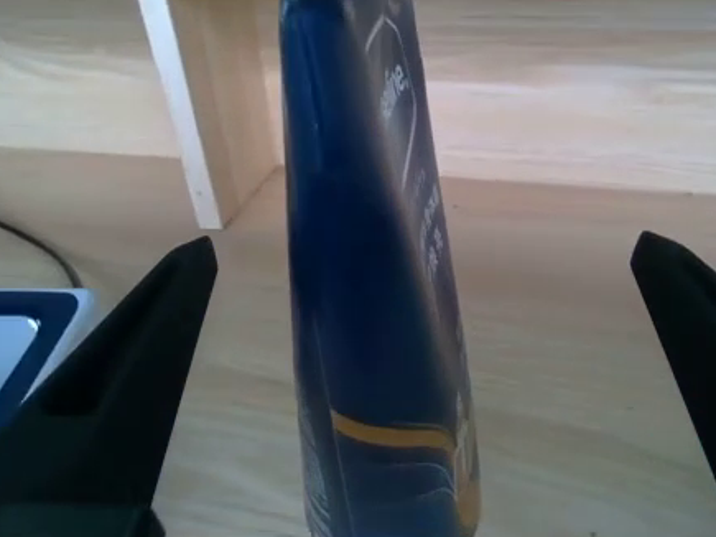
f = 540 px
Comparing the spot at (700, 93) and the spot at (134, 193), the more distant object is the spot at (134, 193).
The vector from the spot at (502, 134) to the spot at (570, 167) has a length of 6 centimeters.
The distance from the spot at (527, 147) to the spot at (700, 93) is 12 centimeters.
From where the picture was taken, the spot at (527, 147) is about 39 centimeters away.
